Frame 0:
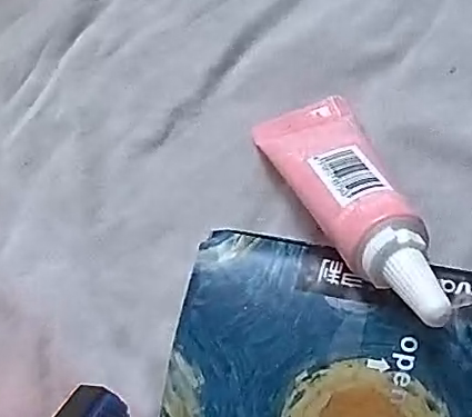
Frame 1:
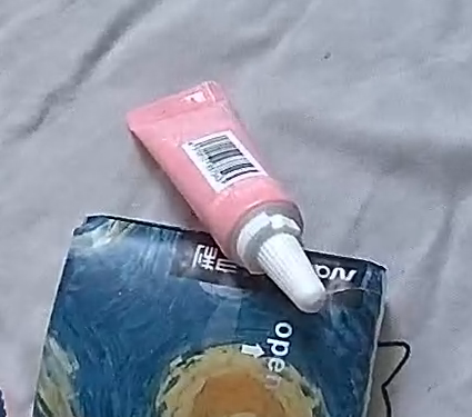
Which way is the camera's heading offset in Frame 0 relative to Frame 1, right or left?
left
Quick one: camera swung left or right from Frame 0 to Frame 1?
right
